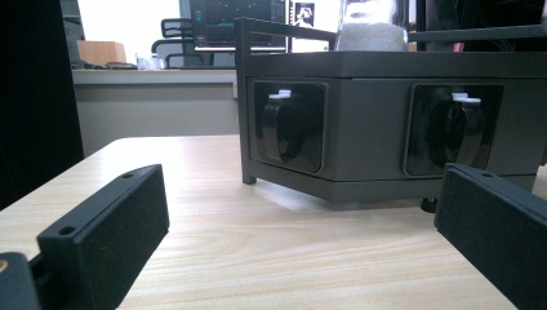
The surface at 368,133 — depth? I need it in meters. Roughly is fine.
roughly 0.24 meters
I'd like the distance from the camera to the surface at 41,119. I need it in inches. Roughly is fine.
roughly 46 inches
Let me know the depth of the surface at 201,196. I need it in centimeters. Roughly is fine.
roughly 30 centimeters
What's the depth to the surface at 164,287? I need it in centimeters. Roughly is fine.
roughly 17 centimeters
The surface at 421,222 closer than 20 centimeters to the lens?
no
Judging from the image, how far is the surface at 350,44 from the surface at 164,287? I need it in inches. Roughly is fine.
roughly 9 inches
